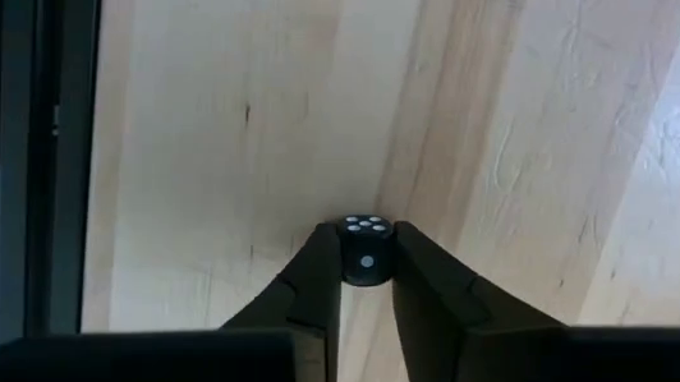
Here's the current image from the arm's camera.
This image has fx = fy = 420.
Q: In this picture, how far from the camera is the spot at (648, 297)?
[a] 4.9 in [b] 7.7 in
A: [a]
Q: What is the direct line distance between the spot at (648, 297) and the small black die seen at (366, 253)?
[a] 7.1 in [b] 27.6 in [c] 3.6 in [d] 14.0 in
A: [c]
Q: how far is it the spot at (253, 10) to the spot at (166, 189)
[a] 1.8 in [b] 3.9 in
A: [a]
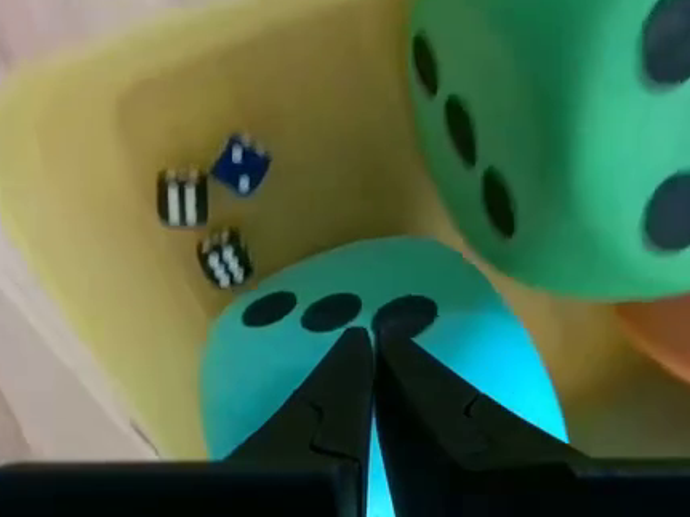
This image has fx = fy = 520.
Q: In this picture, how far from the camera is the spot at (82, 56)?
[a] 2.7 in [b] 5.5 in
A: [b]
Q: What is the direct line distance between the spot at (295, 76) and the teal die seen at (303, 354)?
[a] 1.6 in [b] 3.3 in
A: [b]
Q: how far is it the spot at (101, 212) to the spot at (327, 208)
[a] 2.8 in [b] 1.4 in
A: [a]
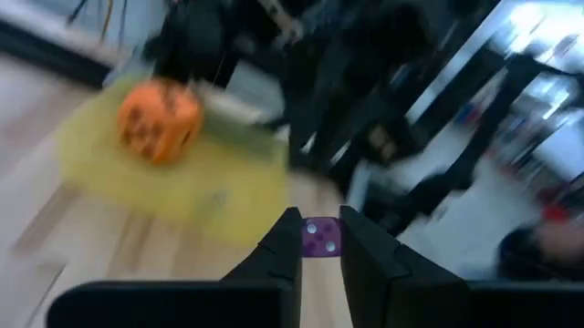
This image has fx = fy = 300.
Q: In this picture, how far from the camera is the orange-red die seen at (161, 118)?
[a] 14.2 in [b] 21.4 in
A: [a]
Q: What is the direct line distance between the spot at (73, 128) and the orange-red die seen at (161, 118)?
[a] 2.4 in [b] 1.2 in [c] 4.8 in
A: [c]
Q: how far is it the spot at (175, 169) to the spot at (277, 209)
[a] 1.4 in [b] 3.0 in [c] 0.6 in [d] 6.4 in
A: [d]
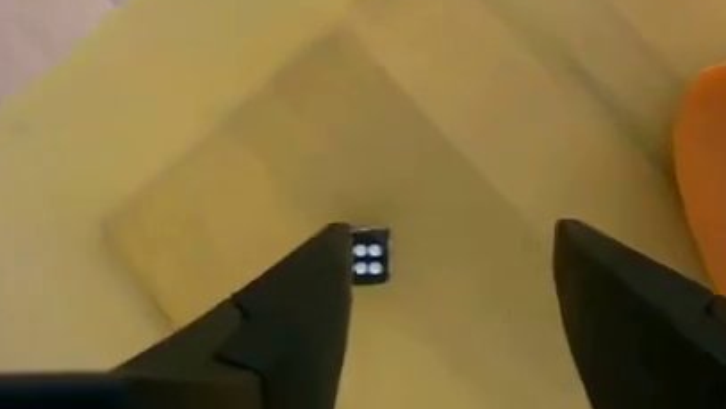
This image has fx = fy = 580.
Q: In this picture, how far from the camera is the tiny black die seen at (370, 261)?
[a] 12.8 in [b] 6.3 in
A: [b]
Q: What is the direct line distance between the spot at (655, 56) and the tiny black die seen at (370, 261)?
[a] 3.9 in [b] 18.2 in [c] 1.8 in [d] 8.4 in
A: [a]
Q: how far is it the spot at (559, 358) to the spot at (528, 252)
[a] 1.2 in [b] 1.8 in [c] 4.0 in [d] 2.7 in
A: [a]
